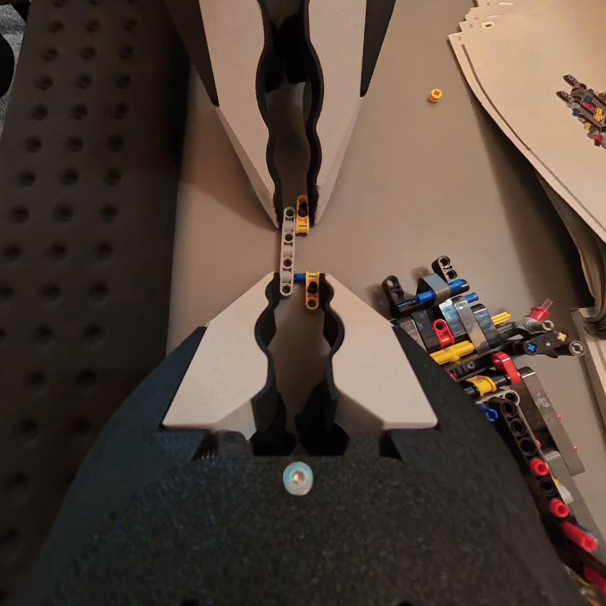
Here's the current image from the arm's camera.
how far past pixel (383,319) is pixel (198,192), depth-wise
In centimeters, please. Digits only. 6.6
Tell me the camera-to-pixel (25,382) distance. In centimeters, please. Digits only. 12.0
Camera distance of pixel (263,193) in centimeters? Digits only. 14.1
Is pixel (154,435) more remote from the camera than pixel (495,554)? Yep.
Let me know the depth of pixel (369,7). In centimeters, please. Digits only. 10.4
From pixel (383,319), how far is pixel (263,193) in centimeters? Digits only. 9.7
